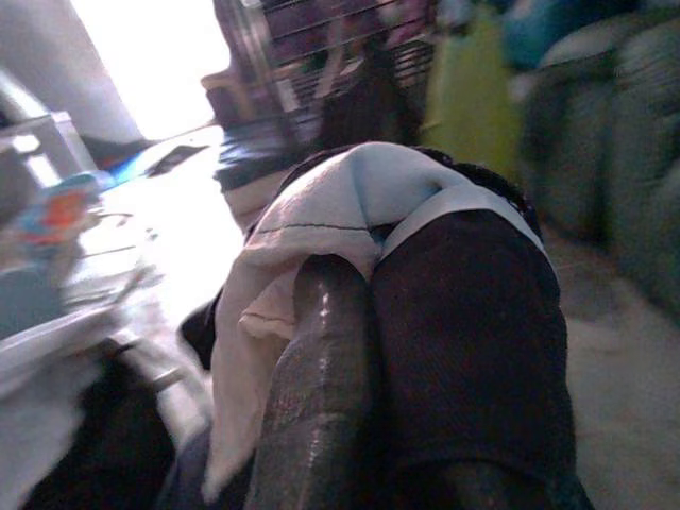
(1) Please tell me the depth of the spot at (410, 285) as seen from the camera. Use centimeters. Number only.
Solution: 7.1
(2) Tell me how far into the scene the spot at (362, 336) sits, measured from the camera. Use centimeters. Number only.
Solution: 6.6
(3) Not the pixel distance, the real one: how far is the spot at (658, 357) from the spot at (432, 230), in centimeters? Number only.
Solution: 102.5
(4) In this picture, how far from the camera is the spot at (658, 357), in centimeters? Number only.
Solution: 85.9
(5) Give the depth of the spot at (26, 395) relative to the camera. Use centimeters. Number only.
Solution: 33.2
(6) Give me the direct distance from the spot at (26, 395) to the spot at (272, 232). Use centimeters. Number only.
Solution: 35.9
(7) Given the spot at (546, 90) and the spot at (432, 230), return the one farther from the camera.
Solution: spot at (546, 90)
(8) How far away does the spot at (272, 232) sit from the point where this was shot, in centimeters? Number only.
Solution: 8.4
